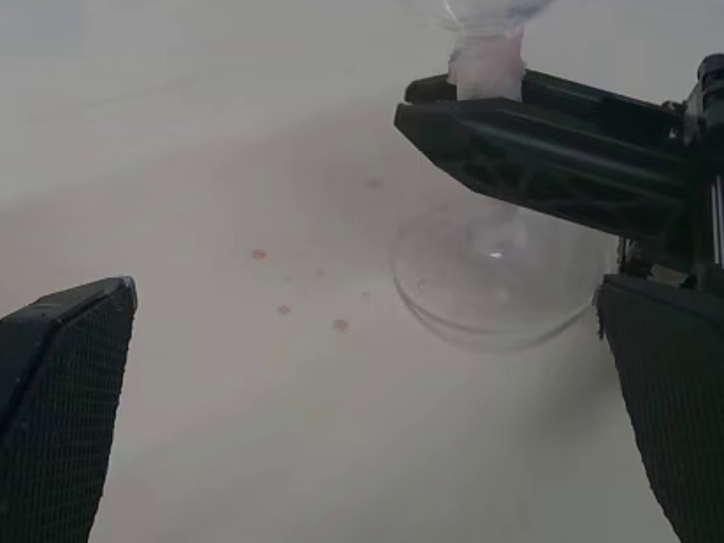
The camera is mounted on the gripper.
distance from camera to the spot at pixel <631, 245>? 188 millimeters
Tell me which of the spot at pixel <717, 405> and the spot at pixel <390, 383> is more distant from the lens. the spot at pixel <390, 383>
Tell me how far into the scene the spot at pixel <478, 139> sits, measured from the camera. 175 millimeters
Answer this for the image: the spot at pixel <375, 217> closer to the camera than the spot at pixel <698, 213>? Yes or no? no
If I'm looking through this camera, how far away is the spot at pixel <239, 220>? 249 millimeters
How far off is the spot at pixel <717, 405> from the spot at pixel <478, 139>? 109 millimeters
The spot at pixel <239, 220> and the spot at pixel <698, 213>: distance? 149 millimeters
